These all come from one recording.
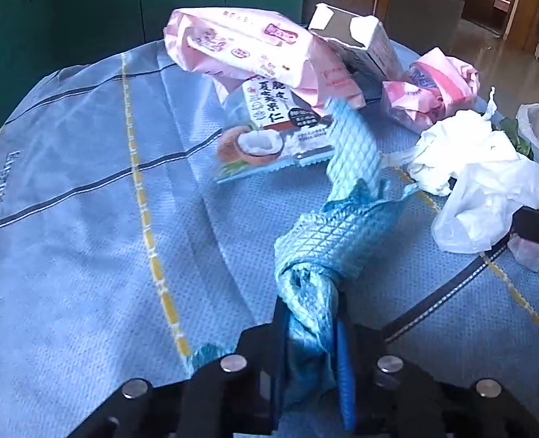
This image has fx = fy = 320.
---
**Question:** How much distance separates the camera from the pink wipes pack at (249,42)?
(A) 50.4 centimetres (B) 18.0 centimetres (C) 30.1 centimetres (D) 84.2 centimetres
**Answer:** (B)

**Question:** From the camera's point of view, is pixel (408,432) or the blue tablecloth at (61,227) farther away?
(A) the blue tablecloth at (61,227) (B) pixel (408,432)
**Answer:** (A)

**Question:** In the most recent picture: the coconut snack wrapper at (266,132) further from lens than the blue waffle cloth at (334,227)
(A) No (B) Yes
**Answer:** (B)

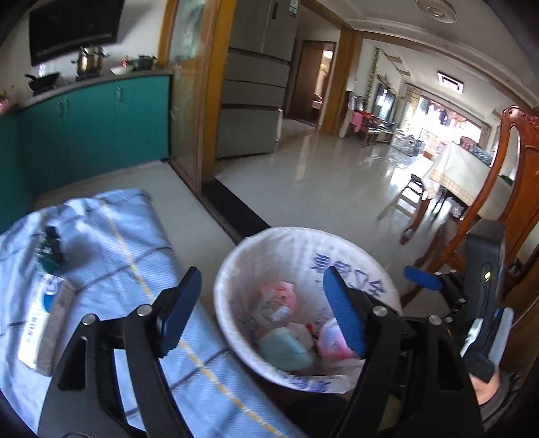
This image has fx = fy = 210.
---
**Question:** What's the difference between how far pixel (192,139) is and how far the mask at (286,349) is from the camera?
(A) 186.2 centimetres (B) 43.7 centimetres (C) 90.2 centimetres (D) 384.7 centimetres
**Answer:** (C)

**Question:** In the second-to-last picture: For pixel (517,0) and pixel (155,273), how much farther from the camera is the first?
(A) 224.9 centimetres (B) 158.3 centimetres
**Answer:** (A)

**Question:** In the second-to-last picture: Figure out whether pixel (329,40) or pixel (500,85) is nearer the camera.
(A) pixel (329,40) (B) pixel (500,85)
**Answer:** (A)

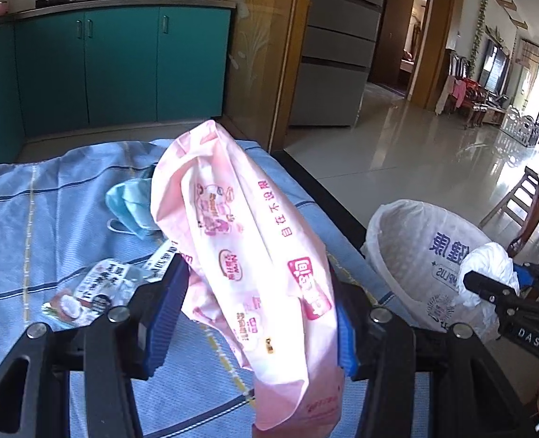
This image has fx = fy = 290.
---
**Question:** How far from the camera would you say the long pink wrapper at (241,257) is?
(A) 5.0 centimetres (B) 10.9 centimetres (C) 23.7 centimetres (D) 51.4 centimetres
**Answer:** (B)

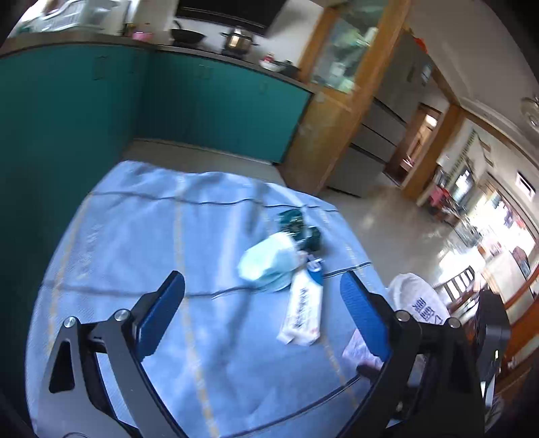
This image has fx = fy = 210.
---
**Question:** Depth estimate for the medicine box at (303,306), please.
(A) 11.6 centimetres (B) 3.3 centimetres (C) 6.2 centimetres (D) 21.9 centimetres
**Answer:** (D)

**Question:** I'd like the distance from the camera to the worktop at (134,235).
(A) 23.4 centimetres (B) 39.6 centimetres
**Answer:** (A)

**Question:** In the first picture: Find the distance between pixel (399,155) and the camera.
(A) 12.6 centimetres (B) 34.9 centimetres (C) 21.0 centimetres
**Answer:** (C)

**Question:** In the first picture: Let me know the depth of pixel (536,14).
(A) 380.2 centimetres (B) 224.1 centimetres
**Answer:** (B)

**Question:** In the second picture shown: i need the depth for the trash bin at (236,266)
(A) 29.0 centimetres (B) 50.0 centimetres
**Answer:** (A)

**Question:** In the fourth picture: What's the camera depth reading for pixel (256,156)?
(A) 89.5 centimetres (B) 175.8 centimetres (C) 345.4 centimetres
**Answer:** (B)

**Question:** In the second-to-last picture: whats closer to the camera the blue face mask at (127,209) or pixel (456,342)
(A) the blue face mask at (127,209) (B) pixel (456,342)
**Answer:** (B)

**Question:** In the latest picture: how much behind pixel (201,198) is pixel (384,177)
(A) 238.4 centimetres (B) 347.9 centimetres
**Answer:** (B)

